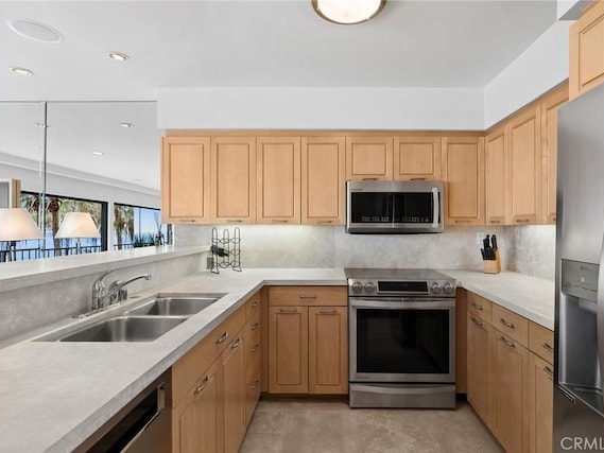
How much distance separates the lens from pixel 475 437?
2.24 meters

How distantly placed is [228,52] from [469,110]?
2082 mm

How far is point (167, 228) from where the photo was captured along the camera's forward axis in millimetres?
7504

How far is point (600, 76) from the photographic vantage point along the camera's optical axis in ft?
4.22

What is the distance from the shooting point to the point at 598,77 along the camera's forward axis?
51.1 inches

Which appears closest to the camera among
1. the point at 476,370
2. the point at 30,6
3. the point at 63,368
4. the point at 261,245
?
the point at 63,368

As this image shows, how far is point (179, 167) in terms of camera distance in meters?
3.14

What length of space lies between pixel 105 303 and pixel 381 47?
230cm

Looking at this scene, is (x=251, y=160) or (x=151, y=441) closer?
(x=151, y=441)

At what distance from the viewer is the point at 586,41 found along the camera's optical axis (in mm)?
1363

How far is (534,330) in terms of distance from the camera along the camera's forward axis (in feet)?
5.45

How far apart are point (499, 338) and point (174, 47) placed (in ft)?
9.30

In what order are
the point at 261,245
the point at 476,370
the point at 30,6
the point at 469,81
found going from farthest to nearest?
the point at 261,245 > the point at 469,81 > the point at 476,370 > the point at 30,6

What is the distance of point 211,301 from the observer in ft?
6.98

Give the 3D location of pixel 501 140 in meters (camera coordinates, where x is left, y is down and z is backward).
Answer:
(-1.63, -0.70, -2.75)

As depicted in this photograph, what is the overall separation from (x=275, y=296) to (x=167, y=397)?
164cm

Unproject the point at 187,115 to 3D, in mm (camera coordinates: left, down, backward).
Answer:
(1019, -995, -3107)

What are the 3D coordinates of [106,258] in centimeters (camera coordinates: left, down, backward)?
(109, 18, -196)

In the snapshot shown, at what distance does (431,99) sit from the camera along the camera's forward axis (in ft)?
9.89

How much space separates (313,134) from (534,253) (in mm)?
2096

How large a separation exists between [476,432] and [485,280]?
1.05 meters

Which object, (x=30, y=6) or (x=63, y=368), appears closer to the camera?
(x=63, y=368)
